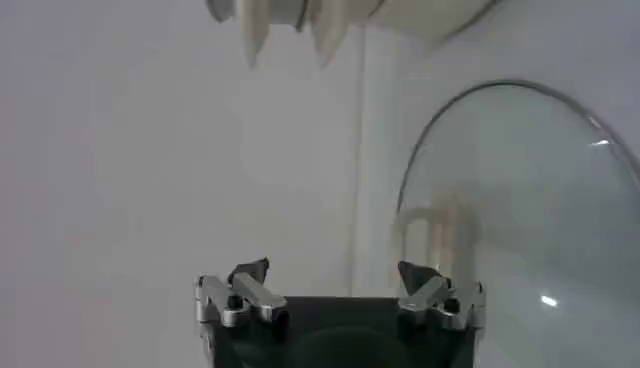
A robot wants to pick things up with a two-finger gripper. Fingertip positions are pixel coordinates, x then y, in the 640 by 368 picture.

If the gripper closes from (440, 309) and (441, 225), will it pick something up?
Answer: No

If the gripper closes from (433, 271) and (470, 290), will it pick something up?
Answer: No

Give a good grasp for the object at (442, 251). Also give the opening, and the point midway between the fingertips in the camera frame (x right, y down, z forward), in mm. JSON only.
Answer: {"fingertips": [[448, 195], [452, 274]], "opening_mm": 72, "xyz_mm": [123, 46, 304]}

